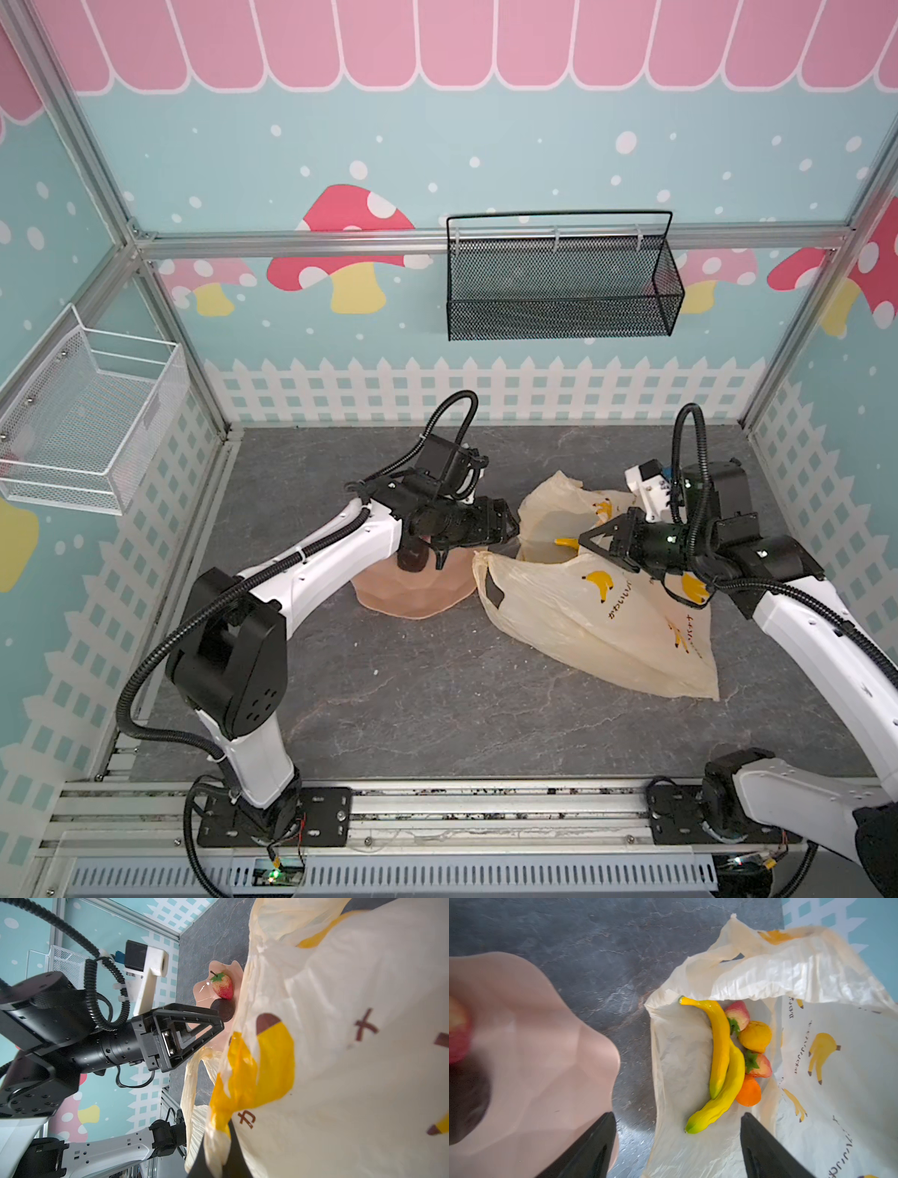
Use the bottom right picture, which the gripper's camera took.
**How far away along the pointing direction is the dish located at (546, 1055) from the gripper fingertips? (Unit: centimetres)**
7.8

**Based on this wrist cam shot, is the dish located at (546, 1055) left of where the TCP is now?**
yes

